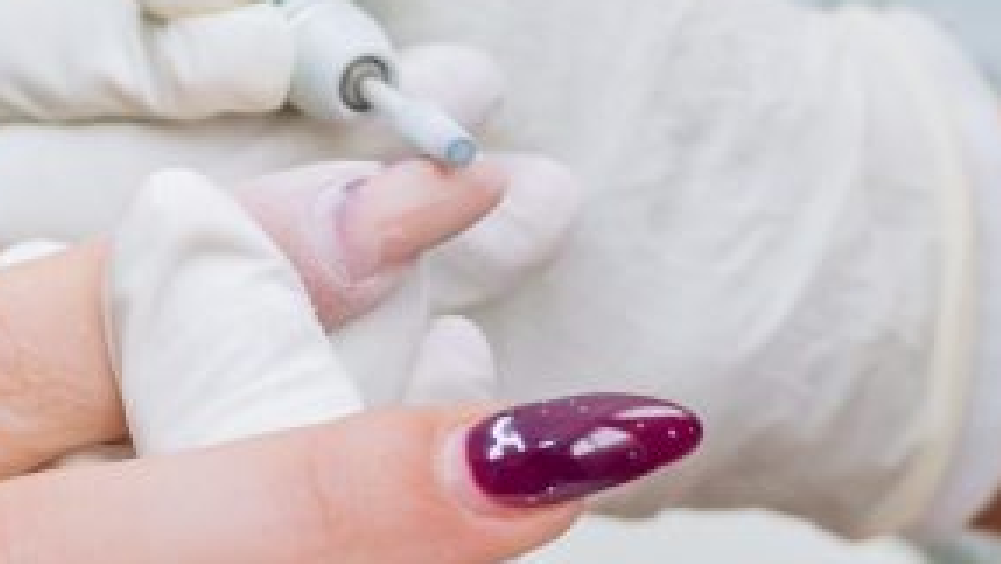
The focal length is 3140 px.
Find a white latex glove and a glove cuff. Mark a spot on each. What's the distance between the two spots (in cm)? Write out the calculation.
White latex glove: at (610, 54), depth ~ 41.5 cm
Glove cuff: at (974, 292), depth ~ 42.9 cm
Gap in the image plane ~ 6.0 cm
Depth gap = 42.9 - 41.5 = 1.4 cm
Straight-line distance = sqrt(gap in the image plane**2 + depth gap**2) = sqrt(6.0**2 + 1.4**2) = 6.2 cm
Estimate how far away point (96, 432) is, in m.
0.345
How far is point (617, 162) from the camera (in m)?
0.414
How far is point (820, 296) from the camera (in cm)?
42.2
